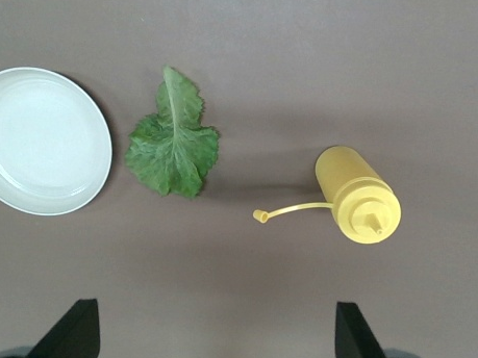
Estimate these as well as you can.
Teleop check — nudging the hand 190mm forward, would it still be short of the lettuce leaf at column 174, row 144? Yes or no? Yes
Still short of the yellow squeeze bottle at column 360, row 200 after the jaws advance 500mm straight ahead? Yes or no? No
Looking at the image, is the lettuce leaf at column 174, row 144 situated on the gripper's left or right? left
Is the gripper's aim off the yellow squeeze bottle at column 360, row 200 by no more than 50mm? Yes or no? No
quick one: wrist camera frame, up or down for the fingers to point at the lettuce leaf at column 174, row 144 up
